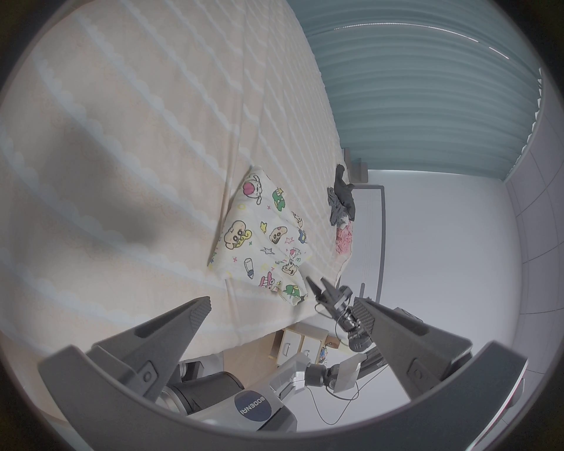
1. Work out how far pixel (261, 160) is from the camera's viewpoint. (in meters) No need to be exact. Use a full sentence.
From the lens, pixel (261, 160) is about 0.31 m away.
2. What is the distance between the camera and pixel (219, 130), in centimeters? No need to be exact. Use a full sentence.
Pixel (219, 130) appears at a camera distance of 21 cm.
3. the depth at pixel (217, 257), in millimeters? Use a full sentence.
Relative to the camera, pixel (217, 257) sits at a depth of 212 mm.
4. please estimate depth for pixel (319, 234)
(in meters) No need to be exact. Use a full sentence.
The estimated depth of pixel (319, 234) from the camera is 0.74 m.
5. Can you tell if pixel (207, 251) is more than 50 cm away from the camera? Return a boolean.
false
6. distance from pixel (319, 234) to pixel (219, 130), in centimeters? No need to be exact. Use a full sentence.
The actual distance between pixel (319, 234) and pixel (219, 130) is close to 63 cm.
